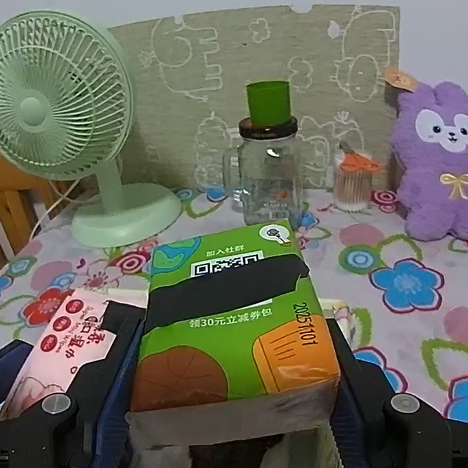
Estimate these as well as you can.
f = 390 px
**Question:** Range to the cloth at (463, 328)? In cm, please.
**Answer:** 31.6 cm

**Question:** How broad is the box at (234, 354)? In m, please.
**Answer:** 0.049 m

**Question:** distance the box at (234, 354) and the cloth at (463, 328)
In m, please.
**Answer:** 0.320 m

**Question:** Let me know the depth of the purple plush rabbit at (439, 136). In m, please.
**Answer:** 0.430 m

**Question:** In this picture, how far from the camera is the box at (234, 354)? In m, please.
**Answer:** 0.092 m

